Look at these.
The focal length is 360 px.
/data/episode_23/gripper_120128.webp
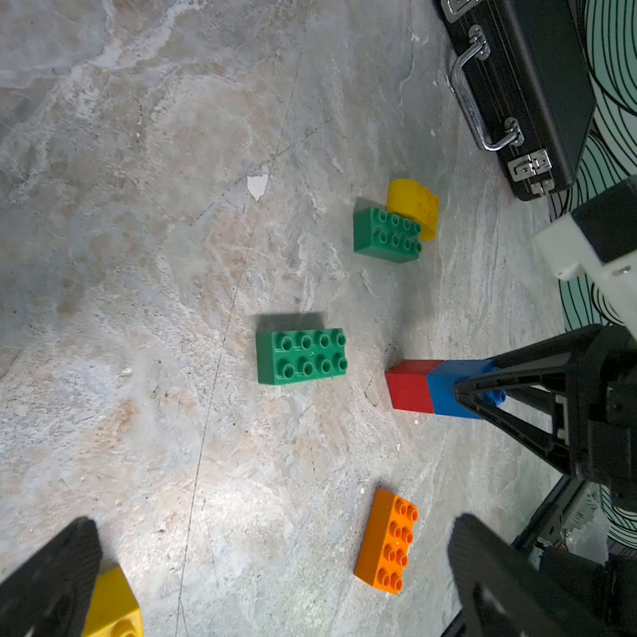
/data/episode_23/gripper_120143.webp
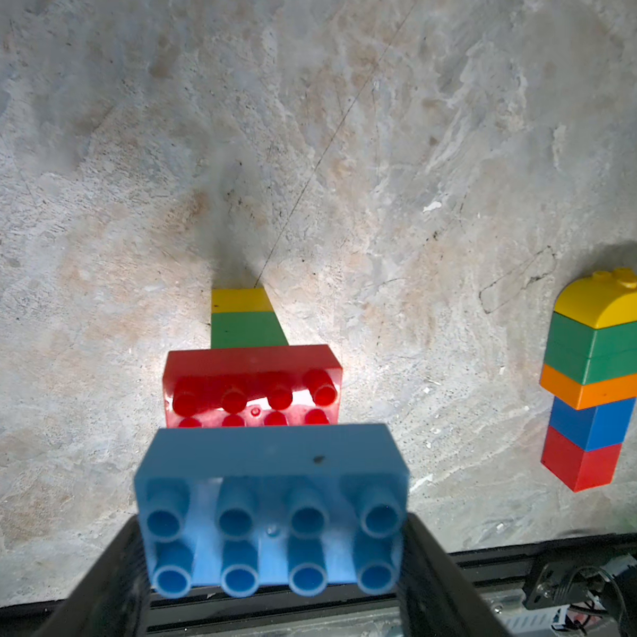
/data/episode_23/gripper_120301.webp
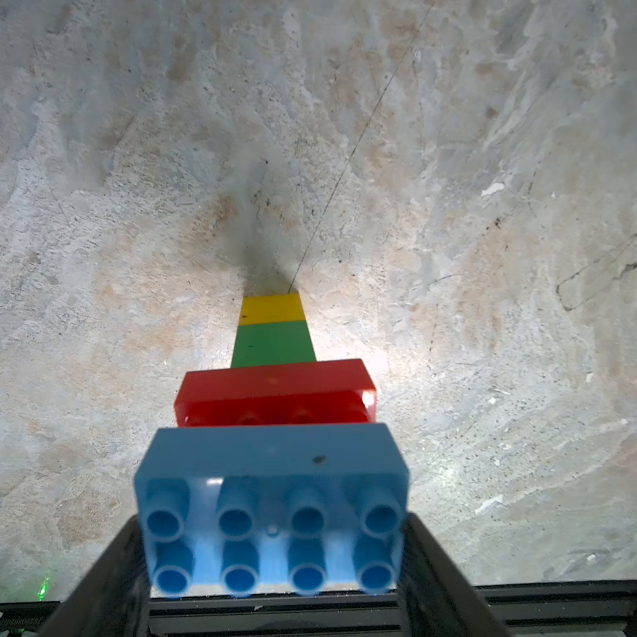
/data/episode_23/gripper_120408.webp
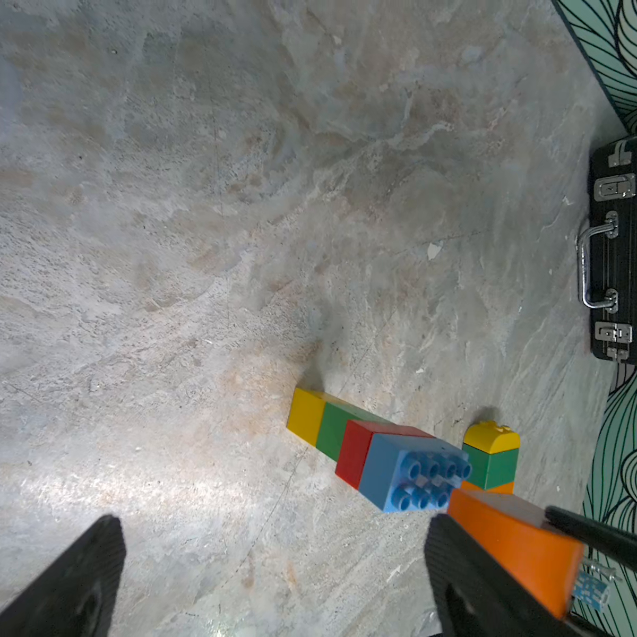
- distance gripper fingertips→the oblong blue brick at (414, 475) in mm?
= 114
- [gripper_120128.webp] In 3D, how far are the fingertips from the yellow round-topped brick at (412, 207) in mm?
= 299
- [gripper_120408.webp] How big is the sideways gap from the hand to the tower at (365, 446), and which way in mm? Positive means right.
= 51
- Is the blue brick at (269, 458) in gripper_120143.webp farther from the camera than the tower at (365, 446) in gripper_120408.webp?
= No
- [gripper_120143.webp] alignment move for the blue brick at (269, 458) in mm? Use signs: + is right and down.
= (-1, -23)
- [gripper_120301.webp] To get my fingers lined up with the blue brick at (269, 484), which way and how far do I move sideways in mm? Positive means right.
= -1
